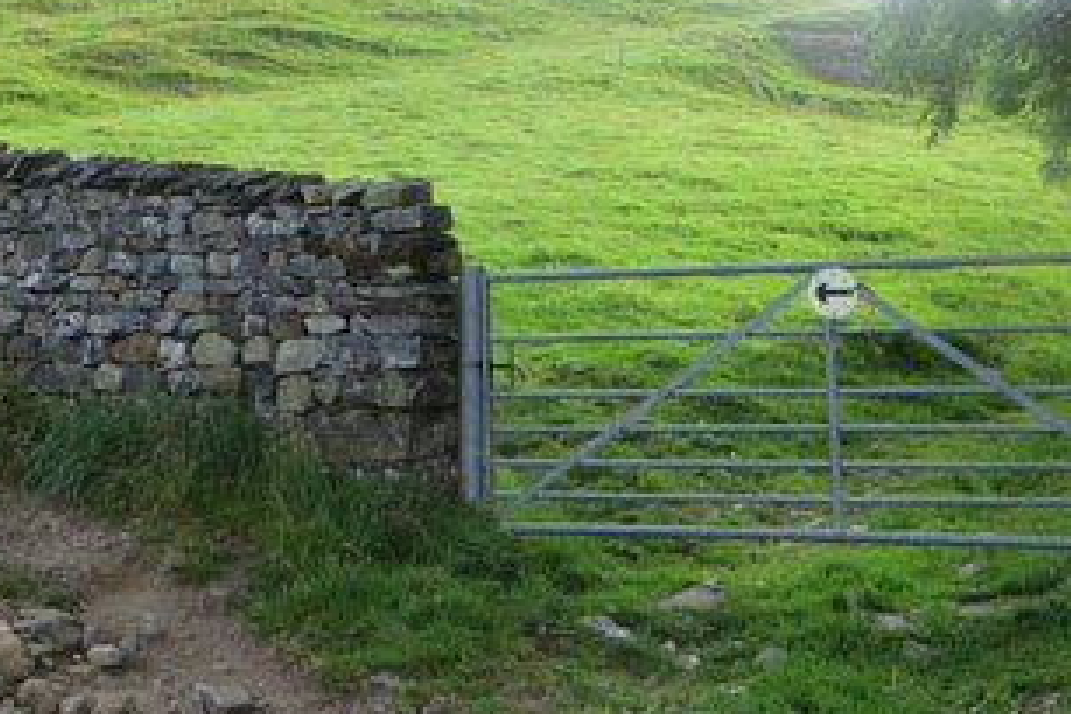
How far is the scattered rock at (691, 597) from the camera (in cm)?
695.9
